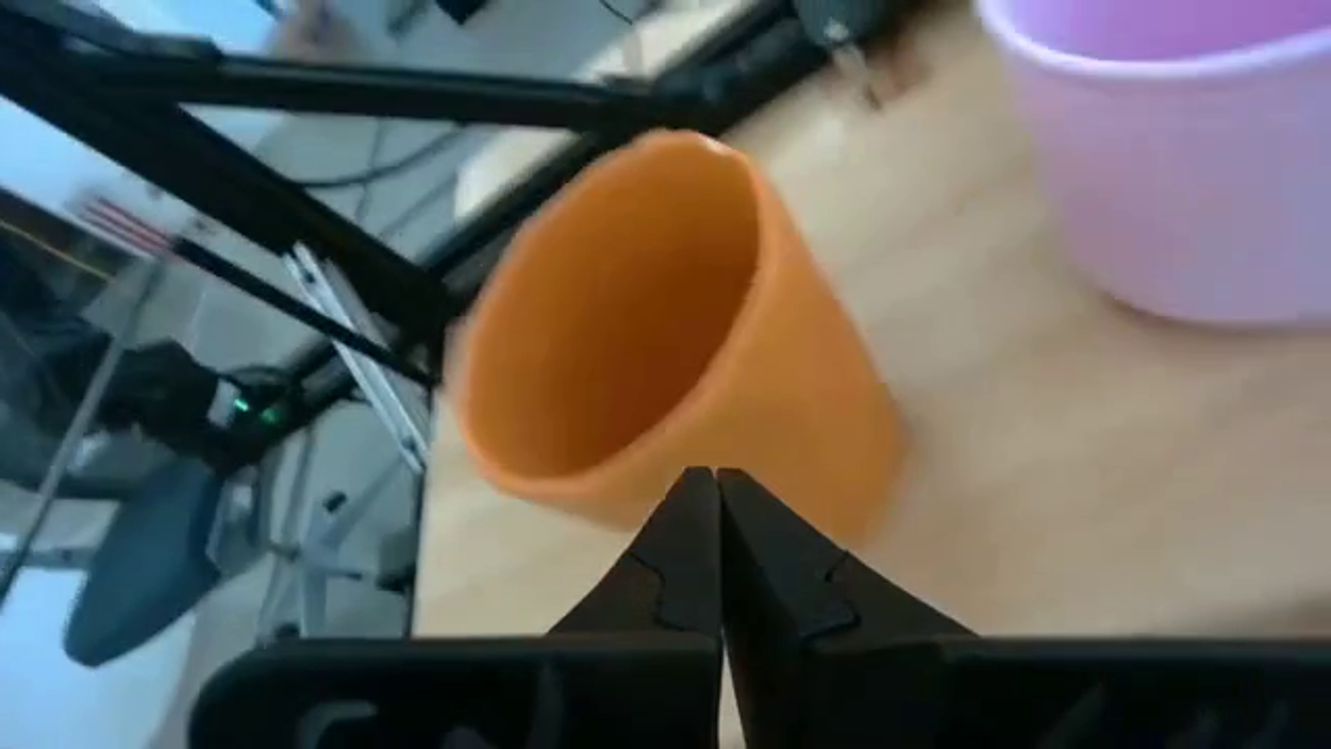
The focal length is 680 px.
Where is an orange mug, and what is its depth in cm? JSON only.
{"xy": [658, 354], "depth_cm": 18.6}
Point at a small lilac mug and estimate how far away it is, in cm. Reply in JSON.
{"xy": [1171, 86], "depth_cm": 10.0}
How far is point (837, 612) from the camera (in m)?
0.06
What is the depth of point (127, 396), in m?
0.50
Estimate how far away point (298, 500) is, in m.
2.12
